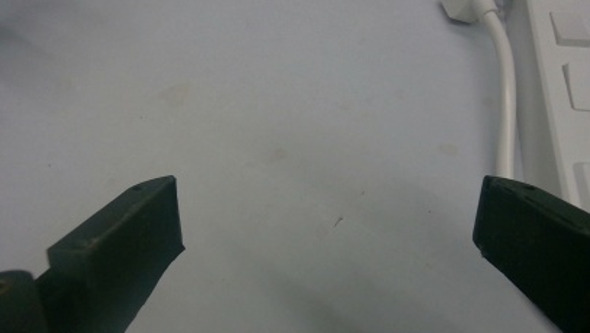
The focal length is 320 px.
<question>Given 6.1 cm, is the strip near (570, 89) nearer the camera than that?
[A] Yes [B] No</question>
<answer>B</answer>
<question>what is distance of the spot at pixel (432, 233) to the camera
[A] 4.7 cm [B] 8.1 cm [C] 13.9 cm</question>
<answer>C</answer>
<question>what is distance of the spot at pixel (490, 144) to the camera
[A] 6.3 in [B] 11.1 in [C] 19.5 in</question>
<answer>A</answer>
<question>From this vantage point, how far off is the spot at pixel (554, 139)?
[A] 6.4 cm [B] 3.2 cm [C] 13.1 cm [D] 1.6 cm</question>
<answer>C</answer>
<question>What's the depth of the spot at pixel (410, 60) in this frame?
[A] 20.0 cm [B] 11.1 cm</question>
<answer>A</answer>
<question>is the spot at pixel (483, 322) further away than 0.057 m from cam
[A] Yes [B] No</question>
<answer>A</answer>
